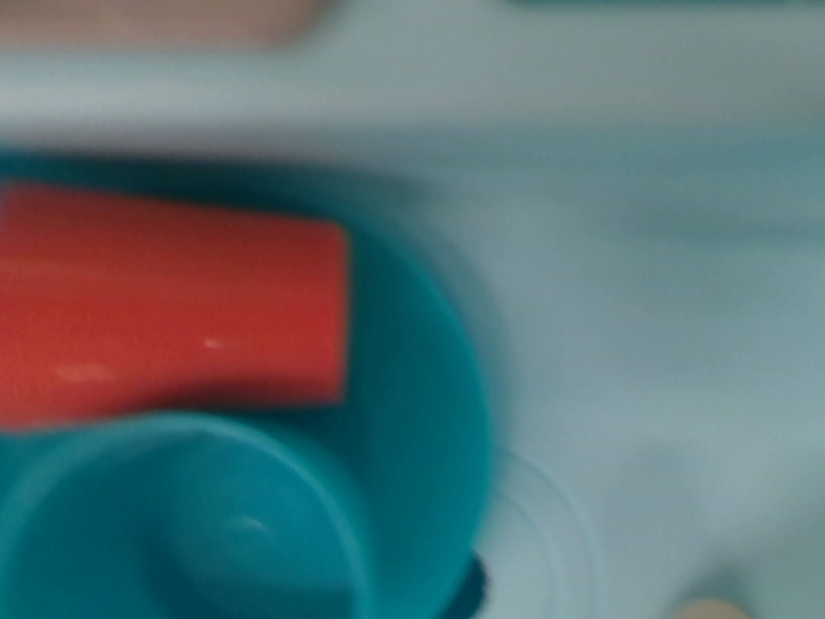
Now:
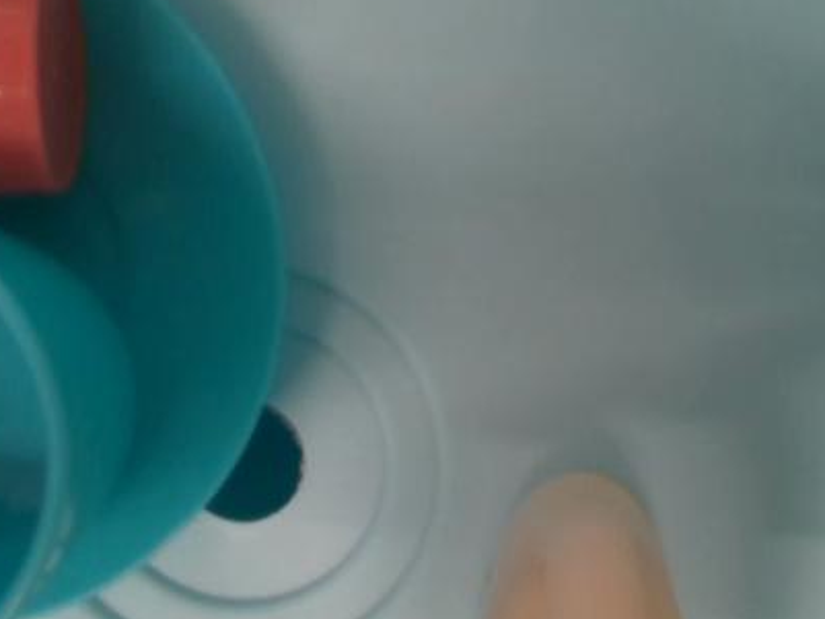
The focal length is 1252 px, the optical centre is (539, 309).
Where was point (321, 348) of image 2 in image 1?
[506, 499]
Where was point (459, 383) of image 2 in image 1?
[612, 525]
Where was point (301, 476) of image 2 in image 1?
[484, 595]
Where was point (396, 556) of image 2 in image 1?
out of view
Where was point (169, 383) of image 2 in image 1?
[400, 533]
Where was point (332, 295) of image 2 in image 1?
[515, 459]
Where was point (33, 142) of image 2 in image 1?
[331, 373]
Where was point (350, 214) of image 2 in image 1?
[529, 398]
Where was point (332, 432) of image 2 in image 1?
[513, 564]
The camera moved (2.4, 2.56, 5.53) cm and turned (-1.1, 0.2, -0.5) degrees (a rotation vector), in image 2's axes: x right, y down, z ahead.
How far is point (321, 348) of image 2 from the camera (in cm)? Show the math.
In image 1: (506, 499)
Lens distortion: small
Without the rotation = (506, 499) rotated by (1.1, -0.2, 0.5) degrees = (500, 474)
Parallax in x = 500 - 321 = 179 px
Pixels from centre = 500 - 539 = -39 px
Depth = (focal length × move right - pixels from centre × move ahead) / parallax = (1252 × 2.4 - (-39) × 5.53) / 179 = (3004.8 - (-215.67)) / 179 = 3220.47 / 179 = 18.0 cm
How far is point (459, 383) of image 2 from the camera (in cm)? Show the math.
In image 1: (612, 525)
Lens distortion: small
Without the rotation = (612, 525) rotated by (1.1, -0.2, 0.5) degrees = (606, 501)
Parallax in x = 606 - 459 = 147 px
Pixels from centre = 606 - 539 = 67 px
Depth = (focal length × move right - pixels from centre × move ahead) / parallax = (1252 × 2.4 - 67 × 5.53) / 147 = (3004.8 - 370.51) / 147 = 2634.29 / 147 = 17.9 cm
